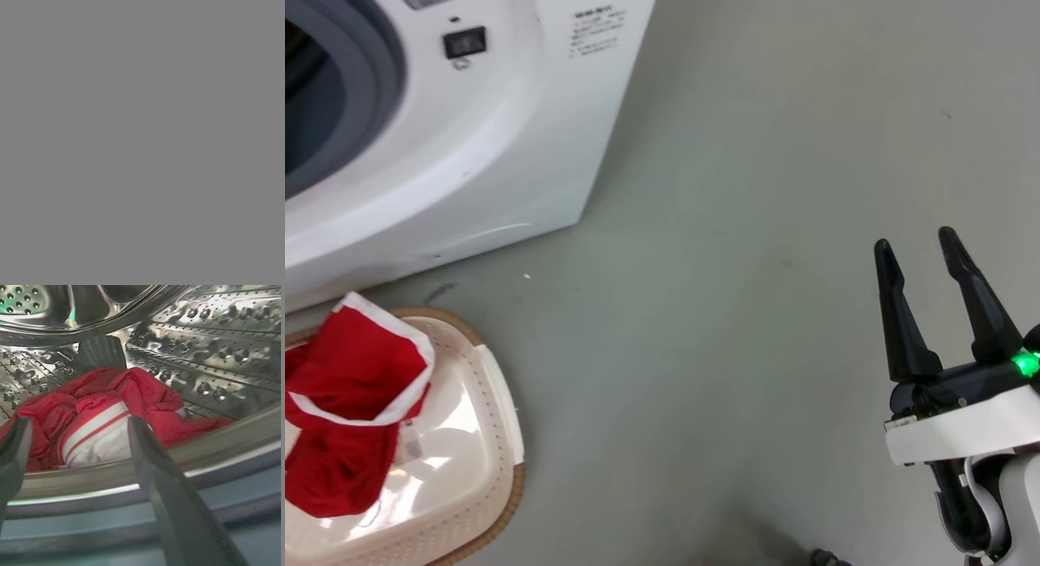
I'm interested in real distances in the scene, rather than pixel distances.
Q1. What distance is there between pixel (x=225, y=469) and pixel (x=45, y=503)?
A1. 0.106 m

Q2. Taking 0.073 m as the threshold, is pixel (x=225, y=469) beyond it from the camera?
A2. yes

Q3. Which one is closer to the lens, pixel (x=237, y=434) or pixel (x=268, y=476), in this image?
A3. pixel (x=268, y=476)

Q4. What's the depth to pixel (x=174, y=432)?
A4. 0.208 m

Q5. Camera-to-pixel (x=103, y=528) range?
A5. 0.146 m

Q6. Does the gap between the lens and pixel (x=45, y=503) exceed 0.2 m?
A6. no

